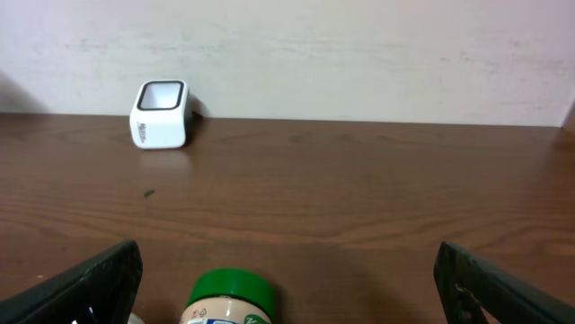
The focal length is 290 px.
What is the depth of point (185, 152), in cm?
49.5
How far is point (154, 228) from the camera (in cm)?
34.2
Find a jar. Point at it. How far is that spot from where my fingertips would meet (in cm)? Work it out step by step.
Where the fingertips would meet: at (284, 268), depth ≈ 9.5 cm
Jar: at (232, 292), depth ≈ 19.7 cm
Ahead = object depth - fingertip depth = 19.7 - 9.5 = 10.2 cm
Right of the fingertips ≈ -3.6 cm
Down from the fingertips ≈ 5.5 cm
Distance = √(ahead² + right² + down²) = √(10.2² + (-3.6)² + 5.5²) = 12.1 cm
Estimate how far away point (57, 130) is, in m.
0.56
